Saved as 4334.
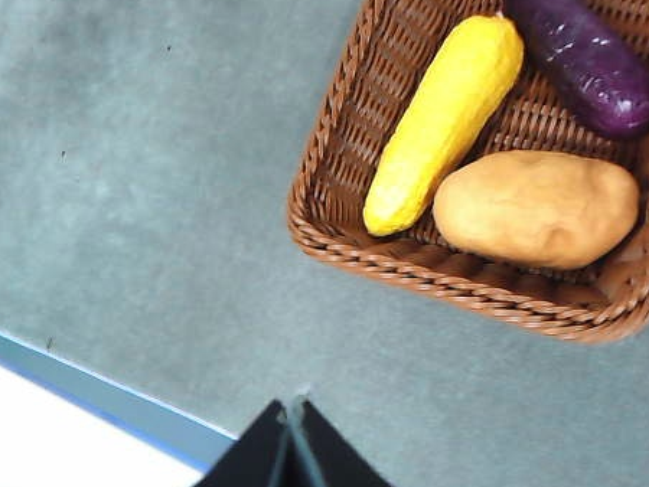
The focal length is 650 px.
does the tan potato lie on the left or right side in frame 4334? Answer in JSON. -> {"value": "right"}
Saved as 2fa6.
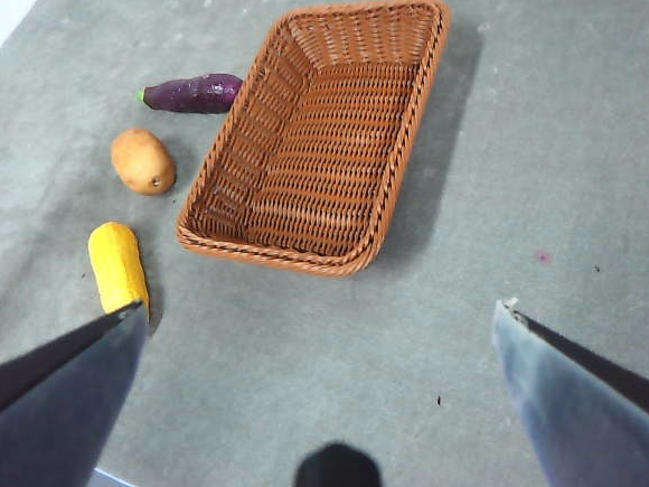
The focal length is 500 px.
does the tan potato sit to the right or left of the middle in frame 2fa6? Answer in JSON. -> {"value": "left"}
